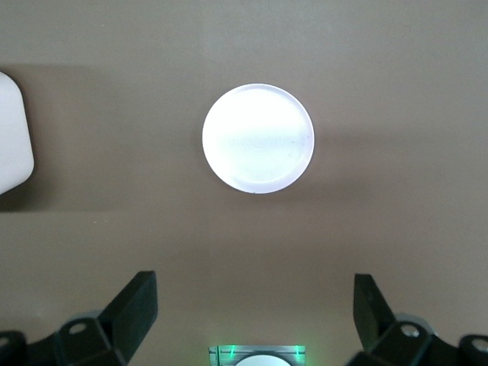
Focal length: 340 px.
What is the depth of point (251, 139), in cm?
57.2
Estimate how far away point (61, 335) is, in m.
0.10
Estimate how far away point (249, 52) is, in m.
0.54
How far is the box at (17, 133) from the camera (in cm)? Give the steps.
Physical size ≈ 16.4 cm
Opposite edges: (17, 85), (17, 186)
Size in the image = 186 - 85 = 101 px
Distance from the camera = focal length · physical size / size in the image = 340 · 16.4 / 101 = 55.2 cm
